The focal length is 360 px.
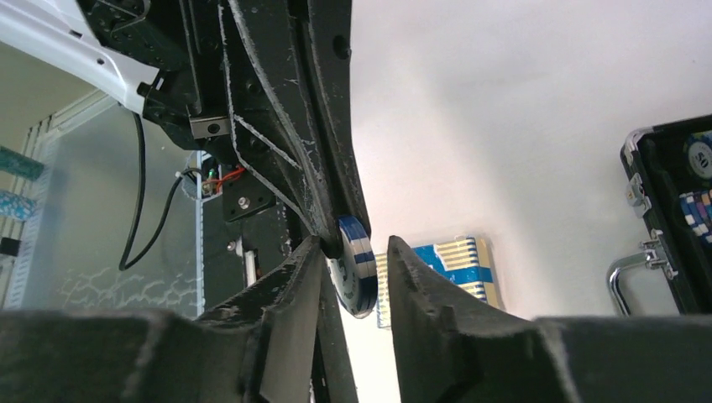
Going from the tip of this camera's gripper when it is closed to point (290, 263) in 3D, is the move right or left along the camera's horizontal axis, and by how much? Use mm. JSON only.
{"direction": "left", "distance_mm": 19}

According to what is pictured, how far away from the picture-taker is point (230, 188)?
1.494ft

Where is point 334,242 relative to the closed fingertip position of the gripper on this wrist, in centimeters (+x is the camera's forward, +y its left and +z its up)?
(-0.9, 0.8, 0.1)

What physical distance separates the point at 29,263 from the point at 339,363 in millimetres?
577

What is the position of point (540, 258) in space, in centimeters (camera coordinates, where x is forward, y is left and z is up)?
(30.0, -15.1, -4.7)

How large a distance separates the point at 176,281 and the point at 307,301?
0.421 m

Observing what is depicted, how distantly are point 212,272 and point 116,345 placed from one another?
1.397 feet

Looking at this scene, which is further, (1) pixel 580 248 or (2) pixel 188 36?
(1) pixel 580 248

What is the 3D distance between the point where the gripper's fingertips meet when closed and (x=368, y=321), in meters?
0.208

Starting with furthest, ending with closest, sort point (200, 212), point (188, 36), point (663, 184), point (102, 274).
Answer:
point (102, 274) > point (200, 212) > point (663, 184) > point (188, 36)

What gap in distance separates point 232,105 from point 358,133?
271mm

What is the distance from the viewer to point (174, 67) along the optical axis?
0.264 meters

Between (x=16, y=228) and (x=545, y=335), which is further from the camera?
(x=16, y=228)

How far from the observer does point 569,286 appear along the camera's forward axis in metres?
0.284

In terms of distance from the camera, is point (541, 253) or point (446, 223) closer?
point (541, 253)

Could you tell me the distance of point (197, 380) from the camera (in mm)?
35

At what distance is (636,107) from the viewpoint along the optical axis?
31.7 cm

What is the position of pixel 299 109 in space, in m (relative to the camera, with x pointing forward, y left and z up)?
(0.136, 0.023, 0.035)

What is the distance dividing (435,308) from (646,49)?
1.296 feet

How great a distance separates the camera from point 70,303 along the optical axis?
505 mm

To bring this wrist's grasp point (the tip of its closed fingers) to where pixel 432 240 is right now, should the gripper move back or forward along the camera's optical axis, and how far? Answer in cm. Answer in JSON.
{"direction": "forward", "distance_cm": 19.2}

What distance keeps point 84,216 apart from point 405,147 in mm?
527

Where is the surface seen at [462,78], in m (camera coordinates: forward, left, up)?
(0.399, -0.114, 0.137)

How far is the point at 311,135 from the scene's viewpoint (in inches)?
5.42

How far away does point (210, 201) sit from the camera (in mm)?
471

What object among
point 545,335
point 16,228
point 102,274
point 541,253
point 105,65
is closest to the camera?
point 545,335

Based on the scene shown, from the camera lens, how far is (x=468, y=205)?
0.341 meters
